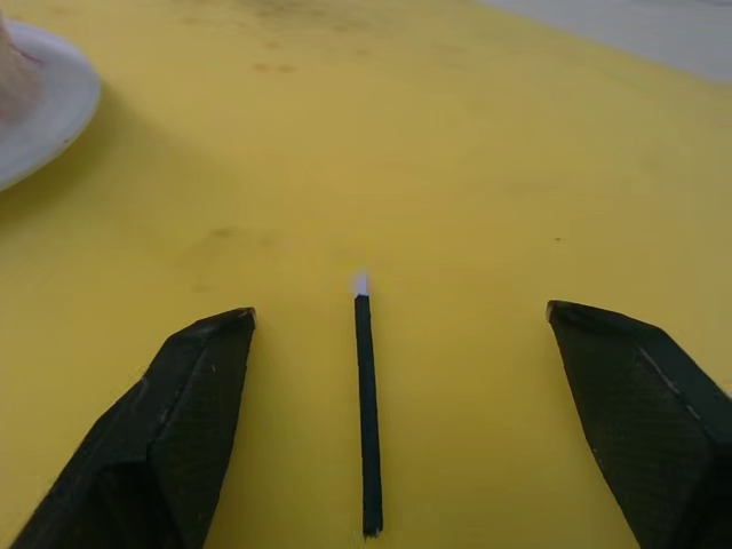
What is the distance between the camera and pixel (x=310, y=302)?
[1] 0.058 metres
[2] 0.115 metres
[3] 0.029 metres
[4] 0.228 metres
2
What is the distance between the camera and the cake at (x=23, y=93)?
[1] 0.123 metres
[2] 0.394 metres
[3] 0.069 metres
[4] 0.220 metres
1
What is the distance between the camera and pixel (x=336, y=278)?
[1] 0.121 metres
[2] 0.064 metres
1
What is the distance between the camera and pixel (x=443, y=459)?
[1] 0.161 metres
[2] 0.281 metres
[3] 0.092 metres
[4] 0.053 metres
3
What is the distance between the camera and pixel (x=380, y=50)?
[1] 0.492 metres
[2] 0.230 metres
2
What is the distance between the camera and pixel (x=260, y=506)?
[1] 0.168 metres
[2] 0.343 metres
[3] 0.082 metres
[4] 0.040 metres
3
